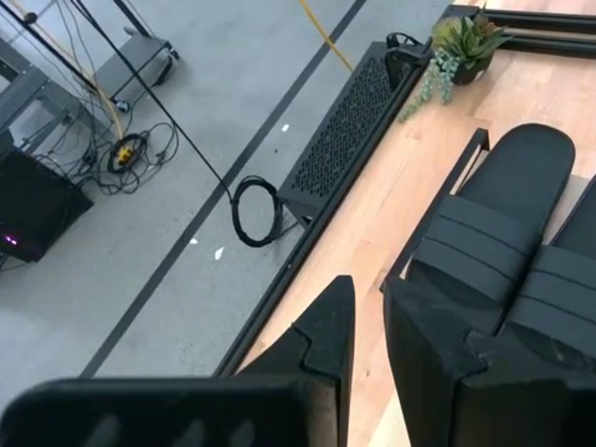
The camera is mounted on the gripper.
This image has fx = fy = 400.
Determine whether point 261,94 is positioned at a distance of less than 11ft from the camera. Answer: Yes.
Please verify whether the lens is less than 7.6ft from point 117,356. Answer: Yes.
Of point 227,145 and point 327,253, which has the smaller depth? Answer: Point 327,253.
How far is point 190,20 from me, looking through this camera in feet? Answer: Around 10.2ft.
